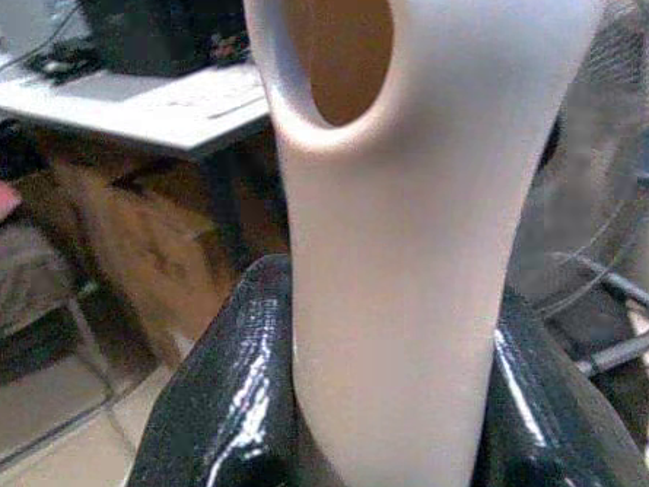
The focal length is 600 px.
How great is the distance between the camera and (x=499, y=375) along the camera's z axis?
2.66 inches

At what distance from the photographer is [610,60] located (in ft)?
2.134

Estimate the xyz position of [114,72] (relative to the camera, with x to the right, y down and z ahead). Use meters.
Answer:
(-0.351, -0.286, 0.971)

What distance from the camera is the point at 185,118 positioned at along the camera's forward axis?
2.134 ft

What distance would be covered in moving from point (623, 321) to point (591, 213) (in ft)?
0.637

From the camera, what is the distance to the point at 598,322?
80.5 centimetres

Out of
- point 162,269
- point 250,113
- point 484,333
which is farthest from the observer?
point 162,269

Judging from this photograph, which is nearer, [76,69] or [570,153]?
[570,153]

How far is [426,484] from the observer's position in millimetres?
63

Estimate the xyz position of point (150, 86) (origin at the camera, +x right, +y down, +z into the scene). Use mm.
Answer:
(-251, -226, 840)

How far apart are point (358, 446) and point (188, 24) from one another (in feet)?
2.878

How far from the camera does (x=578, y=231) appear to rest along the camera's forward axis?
2.287 ft

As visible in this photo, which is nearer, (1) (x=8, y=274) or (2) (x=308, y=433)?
(2) (x=308, y=433)

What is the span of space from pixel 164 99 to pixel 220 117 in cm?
16.7

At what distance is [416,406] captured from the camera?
58mm

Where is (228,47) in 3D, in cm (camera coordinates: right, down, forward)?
(-14.4, -29.1, 86.7)

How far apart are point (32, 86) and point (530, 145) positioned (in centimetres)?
114.8

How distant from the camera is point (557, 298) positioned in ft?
2.388

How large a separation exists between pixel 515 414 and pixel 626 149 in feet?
2.416

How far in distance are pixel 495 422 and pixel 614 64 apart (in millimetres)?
699

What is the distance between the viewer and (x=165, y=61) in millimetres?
852

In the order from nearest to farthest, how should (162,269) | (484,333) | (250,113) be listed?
(484,333), (250,113), (162,269)
